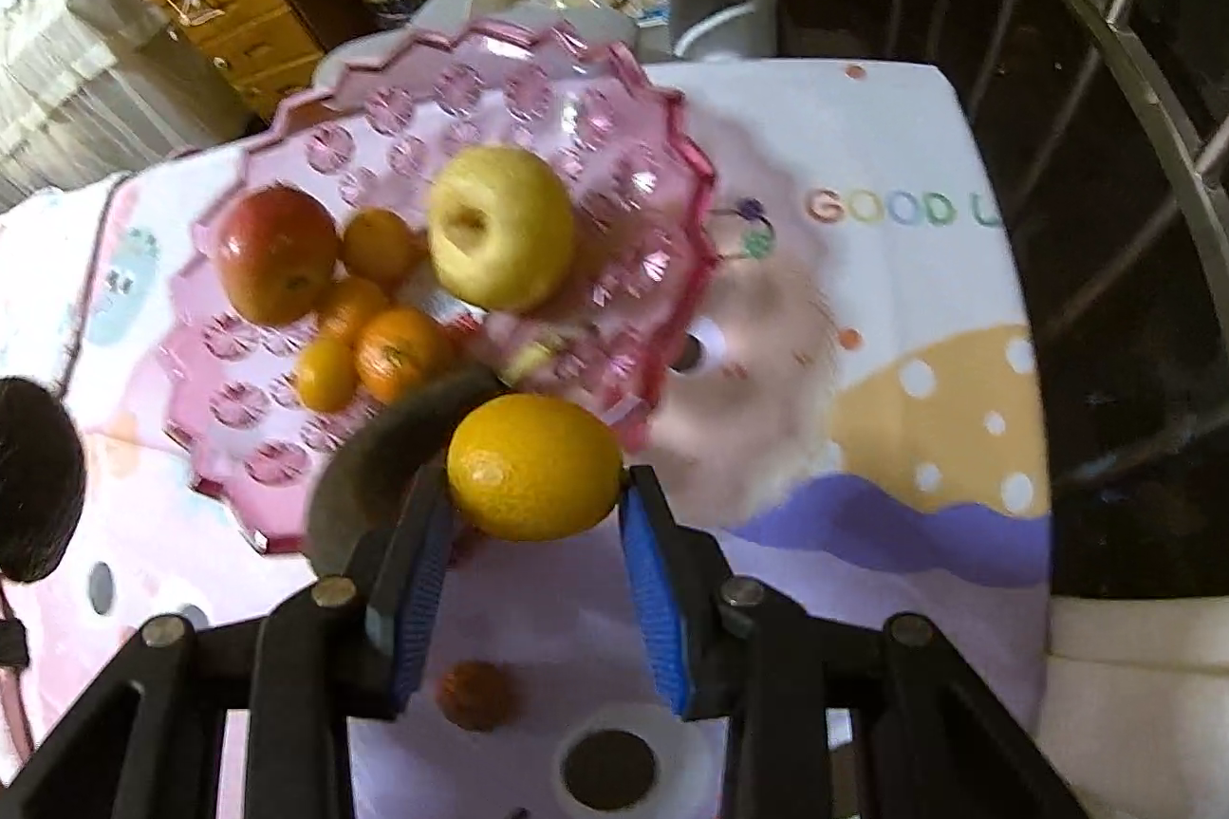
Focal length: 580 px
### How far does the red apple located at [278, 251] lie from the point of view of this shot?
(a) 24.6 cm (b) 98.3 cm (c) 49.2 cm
a

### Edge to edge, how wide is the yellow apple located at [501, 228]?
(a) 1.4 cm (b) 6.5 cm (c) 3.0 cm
b

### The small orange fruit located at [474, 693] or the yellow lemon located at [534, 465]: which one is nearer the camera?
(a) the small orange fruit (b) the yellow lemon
b

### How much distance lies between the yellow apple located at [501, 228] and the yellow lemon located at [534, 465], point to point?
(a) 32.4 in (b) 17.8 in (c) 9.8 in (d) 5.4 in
d

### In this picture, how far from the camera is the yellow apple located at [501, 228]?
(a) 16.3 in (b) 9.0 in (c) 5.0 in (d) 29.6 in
b

